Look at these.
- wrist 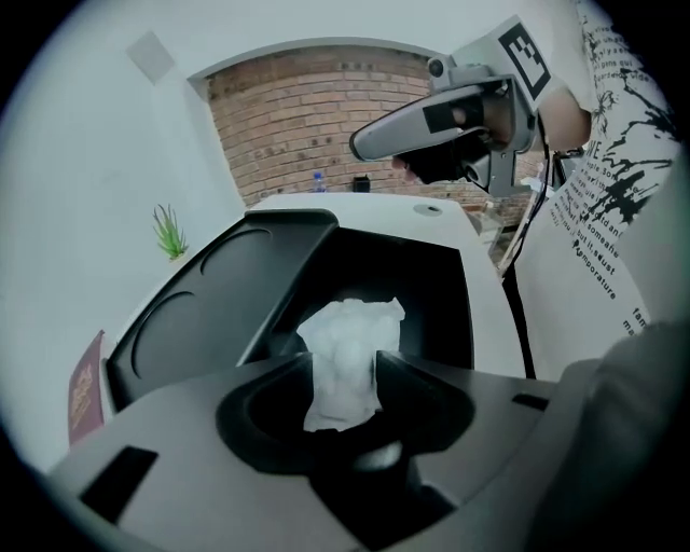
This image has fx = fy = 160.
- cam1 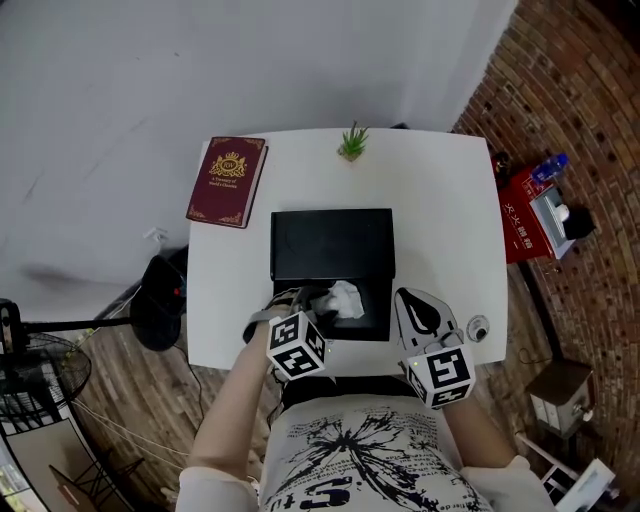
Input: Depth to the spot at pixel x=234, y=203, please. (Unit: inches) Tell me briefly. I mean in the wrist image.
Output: The camera is 37.7 inches from the spot at pixel x=234, y=203.
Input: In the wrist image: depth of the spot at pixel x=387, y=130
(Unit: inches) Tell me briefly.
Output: It's about 4.1 inches away.
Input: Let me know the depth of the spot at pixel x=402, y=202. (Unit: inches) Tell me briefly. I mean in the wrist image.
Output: Its depth is about 17.4 inches.
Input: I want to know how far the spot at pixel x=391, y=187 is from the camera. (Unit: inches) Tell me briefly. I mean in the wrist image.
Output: About 46.2 inches from the camera.
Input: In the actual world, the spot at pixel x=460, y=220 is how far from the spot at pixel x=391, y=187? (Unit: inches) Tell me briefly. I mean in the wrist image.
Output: I'd say 39.3 inches.
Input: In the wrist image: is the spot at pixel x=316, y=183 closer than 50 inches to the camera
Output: Yes.
